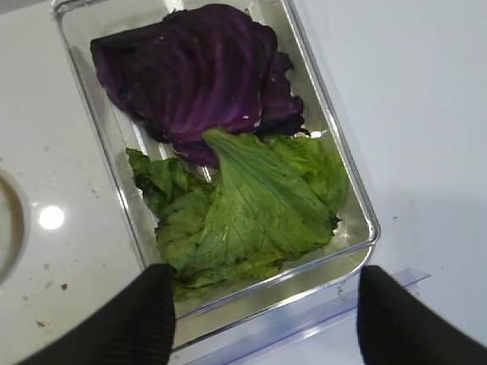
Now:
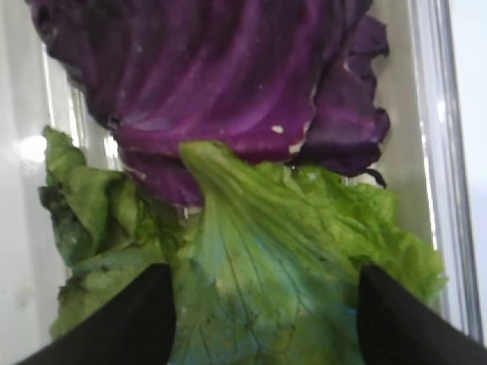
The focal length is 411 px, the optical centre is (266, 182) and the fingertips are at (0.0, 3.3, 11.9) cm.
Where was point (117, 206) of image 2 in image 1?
[175, 177]
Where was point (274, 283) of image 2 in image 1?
[263, 194]
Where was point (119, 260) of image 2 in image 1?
[182, 203]
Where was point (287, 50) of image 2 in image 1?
[240, 78]
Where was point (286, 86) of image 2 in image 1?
[244, 95]
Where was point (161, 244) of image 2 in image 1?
[202, 191]
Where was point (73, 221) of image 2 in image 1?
[153, 191]
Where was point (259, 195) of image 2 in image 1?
[244, 148]
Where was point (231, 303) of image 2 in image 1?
[244, 209]
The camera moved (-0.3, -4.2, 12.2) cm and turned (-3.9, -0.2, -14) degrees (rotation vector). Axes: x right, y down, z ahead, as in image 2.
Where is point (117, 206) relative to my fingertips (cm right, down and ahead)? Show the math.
Match in image 1: (175, 177)
Lens distortion: small
Without the rotation = (175, 177) rotated by (3.9, 0.2, 14) degrees = (183, 127)
Parallax in y = 127 - 206 = -79 px
Pixels from centre = 127 - 182 = -55 px
Depth = (focal length * move down - pixels from centre * move ahead) / parallax = (411 * (-4.2) - (-55) * 12.2) / (-79) = (-1726.2 - (-671)) / (-79) = -1055.2 / (-79) = 13.4 cm
Right of the camera = (x - centre x) * depth / focal length = (117 - 266) * 13.4 / 411 = -4.9 cm
Down from the camera = (y - centre y) * depth / focal length = (206 - 182) * 13.4 / 411 = 0.8 cm
Offset = (right, down, depth) - fingertips = (-4.9, 0.8, 13.4) - (0.0, 3.3, 11.9) = (-4.9, -2.5, 1.5) cm
Between the fingers? no
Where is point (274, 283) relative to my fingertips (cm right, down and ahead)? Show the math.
Match in image 1: (263, 194)
Lens distortion: small
Without the rotation = (263, 194) rotated by (3.9, 0.2, 14) degrees = (265, 165)
Parallax in y = 165 - 283 = -118 px
Pixels from centre = 165 - 182 = -17 px
Depth = (focal length * move down - pixels from centre * move ahead) / parallax = (411 * (-4.2) - (-17) * 12.2) / (-118) = (-1726.2 - (-207.4)) / (-118) = -1518.8 / (-118) = 12.9 cm
Right of the camera = (x - centre x) * depth / focal length = (274 - 266) * 12.9 / 411 = 0.3 cm
Down from the camera = (y - centre y) * depth / focal length = (283 - 182) * 12.9 / 411 = 3.2 cm
Offset = (right, down, depth) - fingertips = (0.3, 3.2, 12.9) - (0.0, 3.3, 11.9) = (0.3, -0.1, 1.0) cm
Between the fingers? maybe
